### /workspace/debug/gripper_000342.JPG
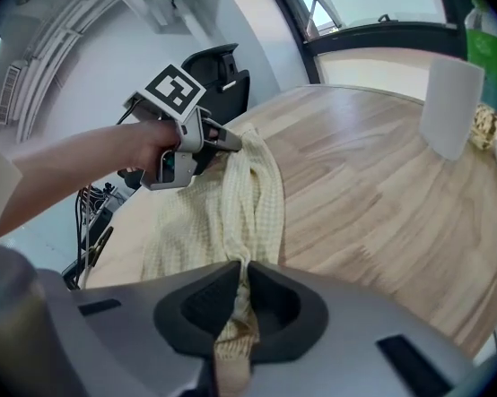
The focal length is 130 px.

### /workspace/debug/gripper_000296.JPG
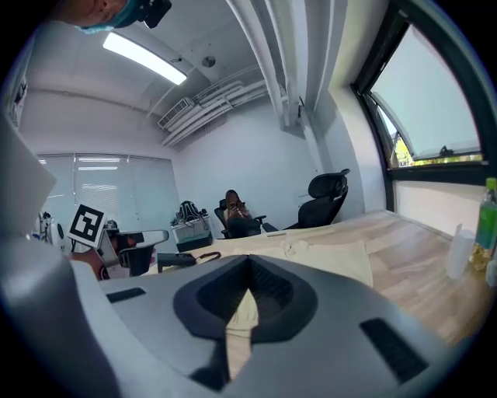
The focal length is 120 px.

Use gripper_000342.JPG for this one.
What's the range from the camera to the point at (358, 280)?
Looking through the camera, the point at (358, 280) is about 72 mm away.
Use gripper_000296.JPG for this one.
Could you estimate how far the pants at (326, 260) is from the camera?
Along the camera's viewing axis, the pants at (326, 260) is 318 mm out.
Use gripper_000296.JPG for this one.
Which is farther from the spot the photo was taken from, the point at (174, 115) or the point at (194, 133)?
Between the point at (174, 115) and the point at (194, 133), the object deeper in the scene is the point at (194, 133).
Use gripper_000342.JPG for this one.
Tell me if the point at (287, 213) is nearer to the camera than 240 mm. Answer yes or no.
Yes.
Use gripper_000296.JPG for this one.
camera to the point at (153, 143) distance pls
From where the picture was taken, the point at (153, 143) is about 2091 mm away.
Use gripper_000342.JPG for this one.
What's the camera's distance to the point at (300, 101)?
Seen from the camera, the point at (300, 101) lies at a depth of 320 mm.
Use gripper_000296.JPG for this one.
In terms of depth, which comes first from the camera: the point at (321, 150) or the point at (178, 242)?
From the camera's viewpoint, the closer of the point at (321, 150) and the point at (178, 242) is the point at (178, 242).
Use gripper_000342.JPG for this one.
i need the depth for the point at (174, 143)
Relative to the camera, the point at (174, 143) sits at a depth of 155 mm.
